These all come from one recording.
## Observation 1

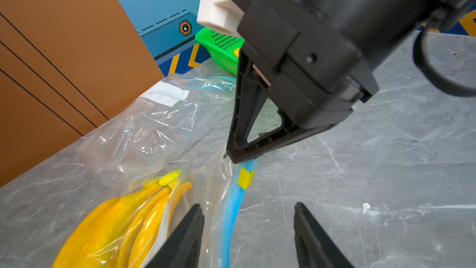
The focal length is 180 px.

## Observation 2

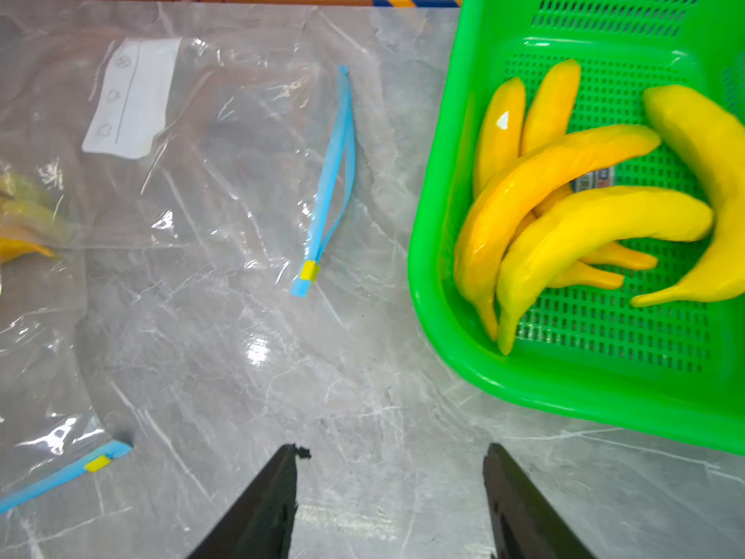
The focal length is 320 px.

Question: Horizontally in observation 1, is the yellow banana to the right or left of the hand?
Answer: left

